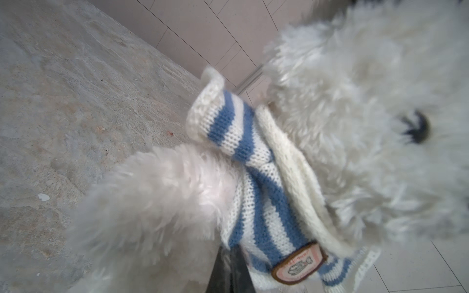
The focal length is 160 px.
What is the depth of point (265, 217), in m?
0.09
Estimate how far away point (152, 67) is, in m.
0.43
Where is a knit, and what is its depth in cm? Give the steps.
Location: (274, 220)
Edge pixels: (221, 225), (305, 160)
Apparent span = sqrt((305 - 221)**2 + (225 - 160)**2) = 106 px
True span ~ 5.3 cm
Distance from the camera = focal length * true span / apparent span = 160 * 5.3 / 106 = 8.0 cm
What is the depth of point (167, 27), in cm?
51.0
